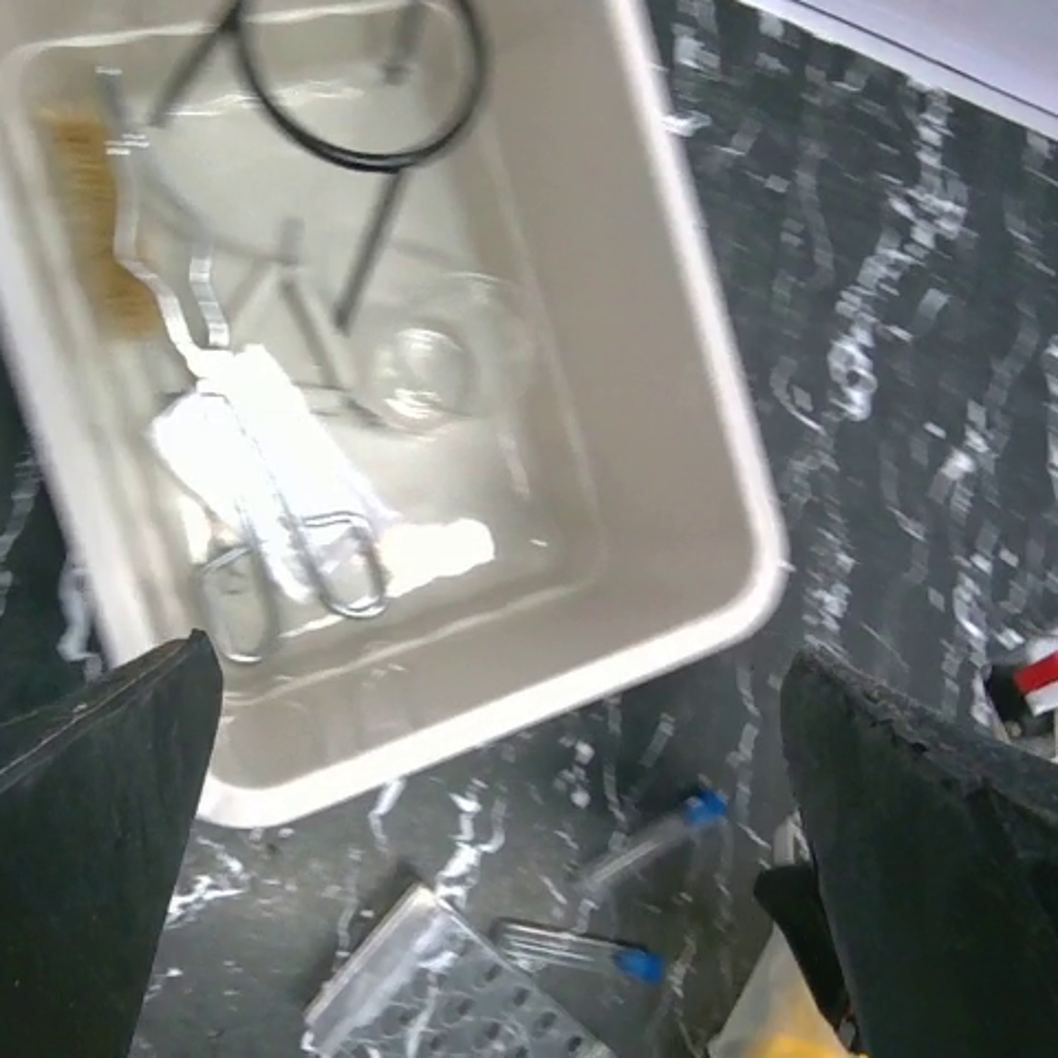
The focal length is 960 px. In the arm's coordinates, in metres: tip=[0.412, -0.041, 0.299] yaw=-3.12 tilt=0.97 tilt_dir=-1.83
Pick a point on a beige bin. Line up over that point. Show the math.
Beige bin: pixel (693, 486)
Going straight down, the gripper lands at: (260, 600)
Offset right in the image ≈ 0.139 m
Offset up in the image ≈ 0.045 m
Image right, in the arm's axes = (cos(yaw), sin(yaw)) = (cos(-3.12), sin(-3.12)) = (-1.000, -0.022)
Image up, in the arm's axes = (-sin(yaw), cos(yaw)) = (0.022, -1.000)
Move = offset right × image right + offset up × image up = 0.139 × (-1.000, -0.022) + 0.045 × (0.022, -1.000) = (-0.138, -0.048) m
Goal = tip + move = (0.412, -0.041) + (-0.138, -0.048) = (0.274, -0.089) m
Distance to move = √((-0.138)² + (-0.048)²) = 0.146 m
Lined up to begin with (within 0.02 m)? 0.146 ≥ 0.02, so no
